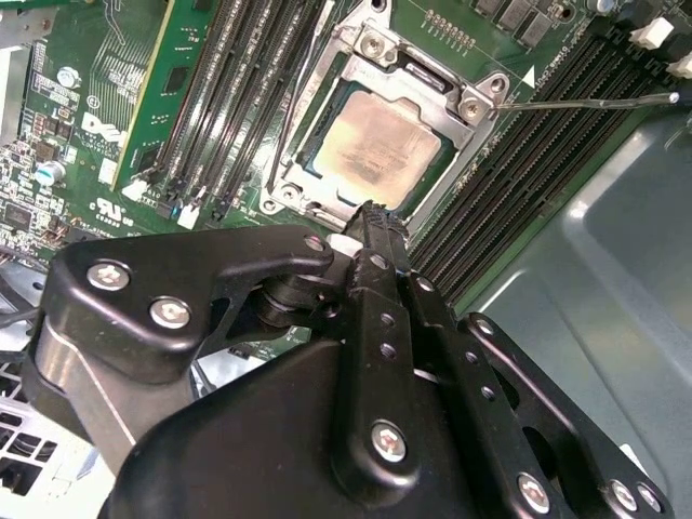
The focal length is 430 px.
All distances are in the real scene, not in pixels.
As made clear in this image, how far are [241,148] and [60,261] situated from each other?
0.12 m

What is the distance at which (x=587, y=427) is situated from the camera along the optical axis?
0.10 metres

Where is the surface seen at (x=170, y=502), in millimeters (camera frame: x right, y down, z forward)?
(-19, 27, 48)

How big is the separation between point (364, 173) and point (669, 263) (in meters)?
0.12

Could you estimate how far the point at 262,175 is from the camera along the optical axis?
0.623ft

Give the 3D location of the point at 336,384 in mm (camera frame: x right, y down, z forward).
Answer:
(-1, 22, 76)

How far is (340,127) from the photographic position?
0.564 ft

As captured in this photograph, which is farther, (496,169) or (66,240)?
(66,240)

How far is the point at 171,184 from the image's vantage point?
18.5 centimetres

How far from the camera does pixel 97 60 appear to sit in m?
0.17

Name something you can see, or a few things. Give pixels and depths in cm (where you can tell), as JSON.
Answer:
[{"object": "thin locking lever", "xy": [584, 103]}, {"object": "cpu cover", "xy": [416, 81], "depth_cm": 16.4}]

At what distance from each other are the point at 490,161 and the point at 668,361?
0.10 meters

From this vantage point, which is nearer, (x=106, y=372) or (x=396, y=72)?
(x=106, y=372)

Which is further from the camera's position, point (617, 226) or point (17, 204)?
point (17, 204)

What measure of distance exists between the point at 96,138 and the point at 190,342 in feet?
0.51

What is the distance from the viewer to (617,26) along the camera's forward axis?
0.15 metres

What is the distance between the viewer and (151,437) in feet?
0.18

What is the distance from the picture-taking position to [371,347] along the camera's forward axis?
0.264ft
